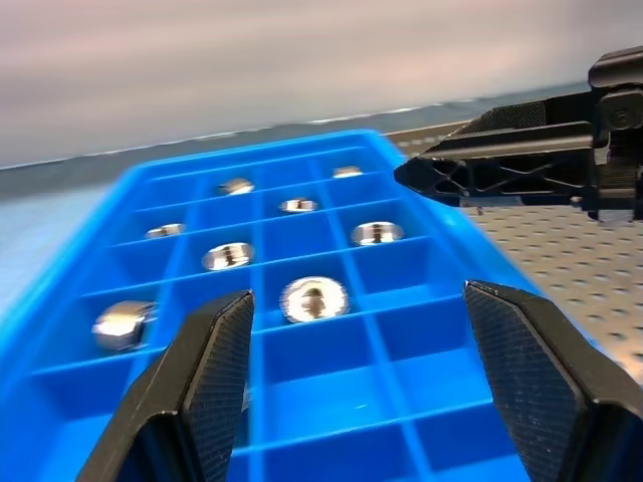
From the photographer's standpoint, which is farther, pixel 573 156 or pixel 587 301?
pixel 587 301

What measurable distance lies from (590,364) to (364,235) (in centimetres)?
19.2

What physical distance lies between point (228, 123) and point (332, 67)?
7.15 inches

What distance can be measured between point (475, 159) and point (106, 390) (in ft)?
0.619

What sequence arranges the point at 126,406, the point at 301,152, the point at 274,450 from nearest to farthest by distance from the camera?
the point at 126,406 → the point at 274,450 → the point at 301,152

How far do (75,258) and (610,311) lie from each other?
0.329m

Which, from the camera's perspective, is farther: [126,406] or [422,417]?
[422,417]

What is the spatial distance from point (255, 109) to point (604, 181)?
557 mm

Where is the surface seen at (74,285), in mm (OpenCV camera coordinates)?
(-137, 22, 217)

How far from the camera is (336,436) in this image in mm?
131

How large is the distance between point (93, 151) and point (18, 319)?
1.746ft

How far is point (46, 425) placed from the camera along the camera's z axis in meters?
0.174

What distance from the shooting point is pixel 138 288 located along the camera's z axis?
21.5cm

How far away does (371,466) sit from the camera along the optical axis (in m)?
0.141

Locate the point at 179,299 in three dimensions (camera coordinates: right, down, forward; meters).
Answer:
(-0.080, 0.030, 0.221)

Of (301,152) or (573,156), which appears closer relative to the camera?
(573,156)

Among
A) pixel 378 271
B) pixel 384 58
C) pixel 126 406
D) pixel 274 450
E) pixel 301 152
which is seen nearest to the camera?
pixel 126 406

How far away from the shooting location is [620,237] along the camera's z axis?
32.3 centimetres

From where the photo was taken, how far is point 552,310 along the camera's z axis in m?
0.079

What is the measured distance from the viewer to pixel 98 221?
0.866 ft

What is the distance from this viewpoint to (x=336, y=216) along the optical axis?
0.262m

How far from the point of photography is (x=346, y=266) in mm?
221

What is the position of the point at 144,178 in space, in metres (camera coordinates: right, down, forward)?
(-0.155, -0.059, 0.342)
